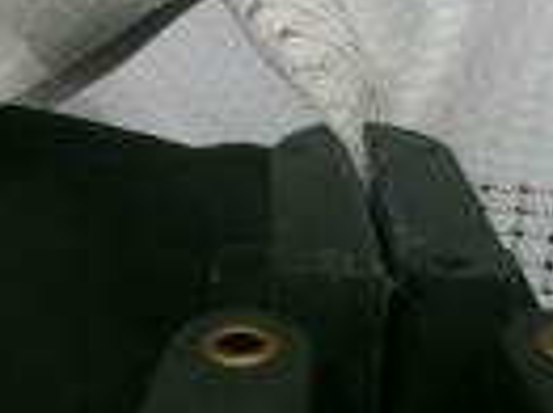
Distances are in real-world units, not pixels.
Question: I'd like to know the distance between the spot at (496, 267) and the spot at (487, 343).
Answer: 0.007 meters

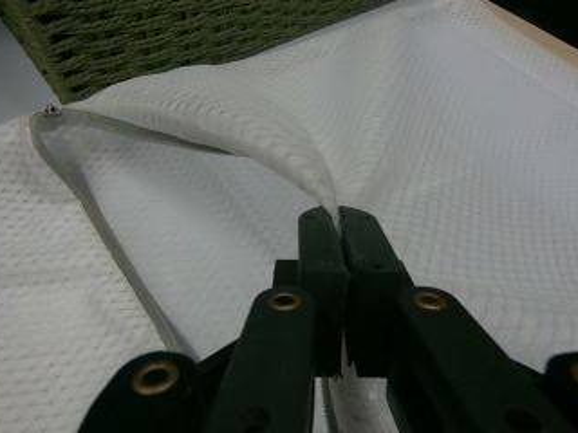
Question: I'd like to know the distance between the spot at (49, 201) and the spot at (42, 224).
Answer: 0.016 meters

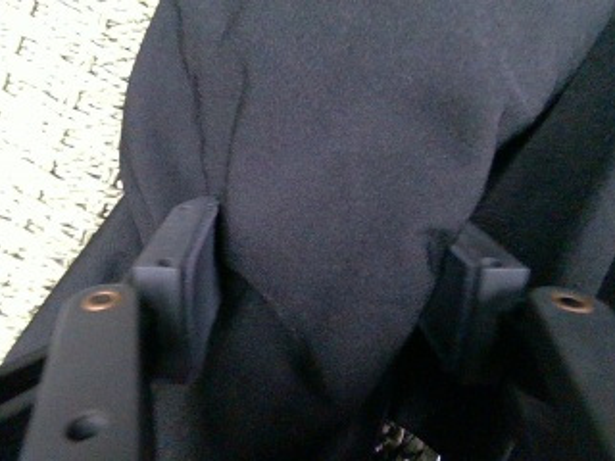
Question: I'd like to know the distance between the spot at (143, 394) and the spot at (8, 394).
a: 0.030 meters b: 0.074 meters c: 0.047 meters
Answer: a: 0.030 meters

